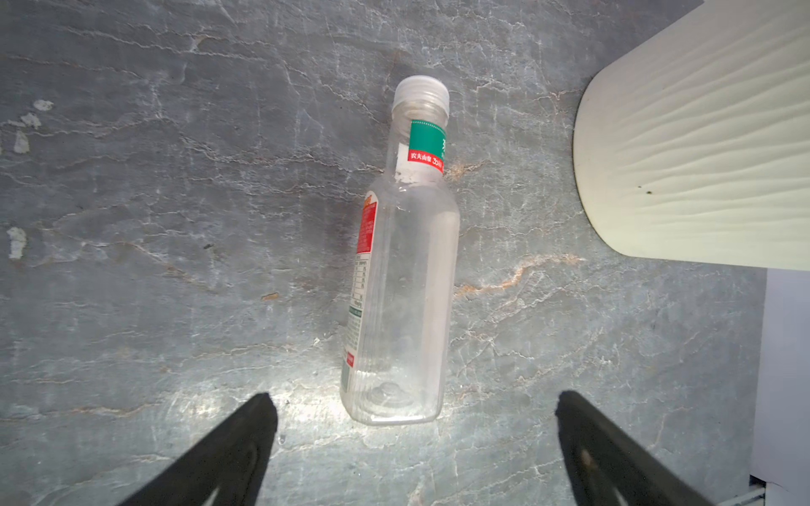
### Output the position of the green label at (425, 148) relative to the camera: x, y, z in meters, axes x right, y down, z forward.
(0.010, -0.061, 0.184)

